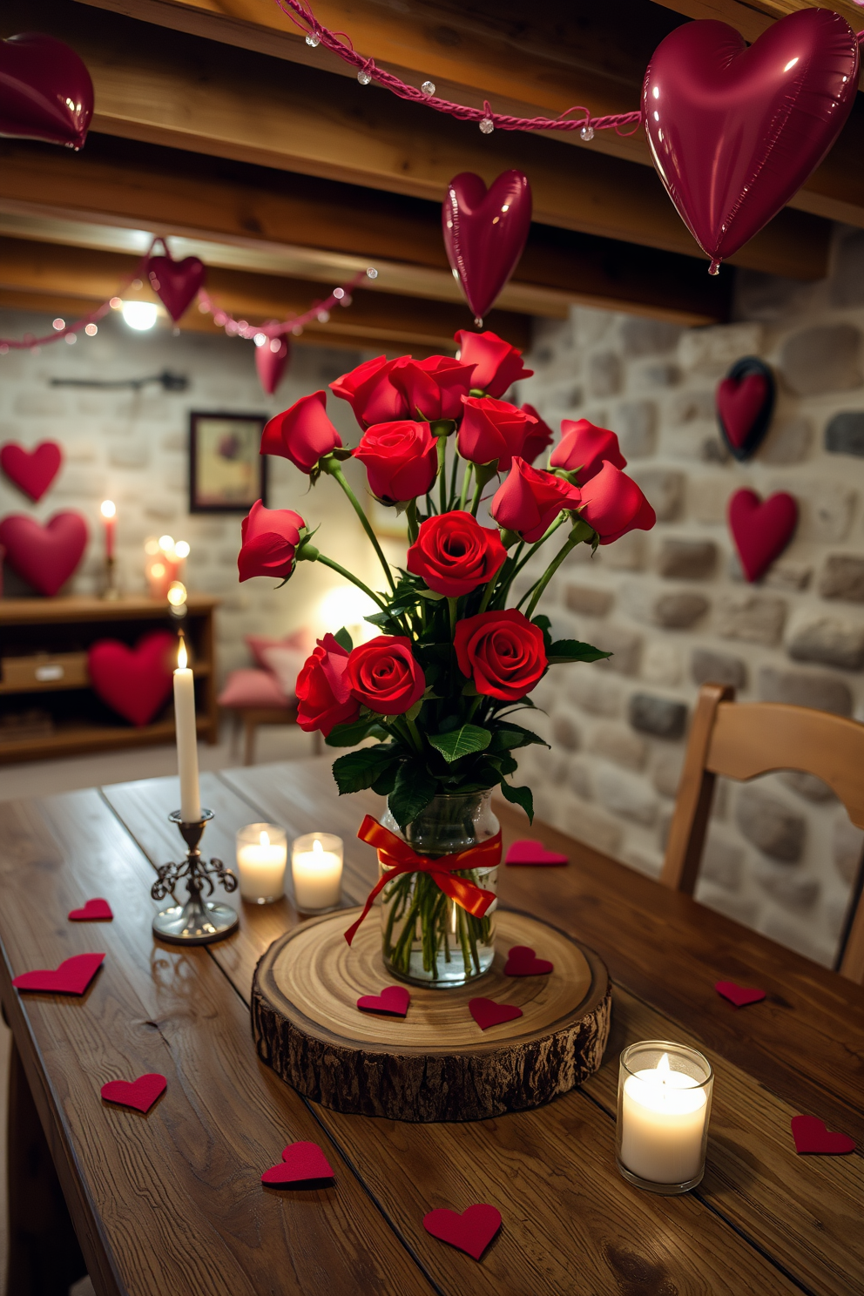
larger by longest dimension, the tree ring wood round vs the glass vase - The tree ring wood round.
gripper opening for the red ribbon bow - 0.12 m.
the glass candle holder at (664, 1116) - width - 0.07 m.
the glass vase width (real) - 0.10 m.
the glass candle holder at (664, 1116) size along longest axis - 0.11 m.
